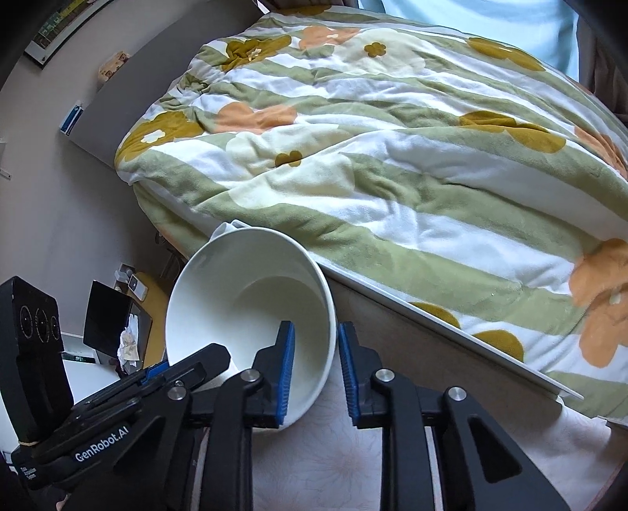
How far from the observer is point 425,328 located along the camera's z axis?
0.128 metres

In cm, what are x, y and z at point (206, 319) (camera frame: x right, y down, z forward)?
(-7.4, 3.4, 15.1)

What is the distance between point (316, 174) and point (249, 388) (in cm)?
38.3

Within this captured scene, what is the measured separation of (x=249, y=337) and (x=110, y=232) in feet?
3.719

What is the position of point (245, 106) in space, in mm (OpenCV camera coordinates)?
(-196, -460, 554)

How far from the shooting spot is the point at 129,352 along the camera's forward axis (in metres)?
0.674

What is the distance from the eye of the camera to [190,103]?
614 millimetres

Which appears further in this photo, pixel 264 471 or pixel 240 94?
pixel 240 94

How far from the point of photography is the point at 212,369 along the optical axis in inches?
4.96

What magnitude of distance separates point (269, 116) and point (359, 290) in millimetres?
576

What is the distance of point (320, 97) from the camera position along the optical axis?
1.645 feet

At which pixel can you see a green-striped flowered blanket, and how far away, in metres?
(392,165), 0.359 metres

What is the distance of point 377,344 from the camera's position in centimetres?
13.9

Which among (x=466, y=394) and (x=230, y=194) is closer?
(x=466, y=394)

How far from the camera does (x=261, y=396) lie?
0.070m

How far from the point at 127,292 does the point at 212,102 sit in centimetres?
80.6

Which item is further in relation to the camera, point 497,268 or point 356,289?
point 497,268

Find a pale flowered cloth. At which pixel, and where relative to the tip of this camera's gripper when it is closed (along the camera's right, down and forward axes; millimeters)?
(314, 463), offset (-1, 98, -2)

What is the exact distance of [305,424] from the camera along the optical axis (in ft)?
0.457
